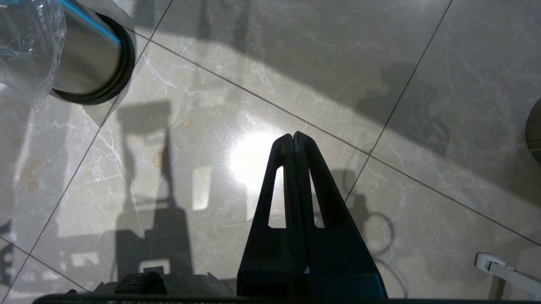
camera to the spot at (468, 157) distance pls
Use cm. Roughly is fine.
Estimated at 60 cm.
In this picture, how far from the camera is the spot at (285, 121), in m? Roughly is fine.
0.63 m or so.
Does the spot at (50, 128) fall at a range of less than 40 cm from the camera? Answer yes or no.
No
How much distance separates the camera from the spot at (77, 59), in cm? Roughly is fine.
Roughly 53 cm from the viewpoint.
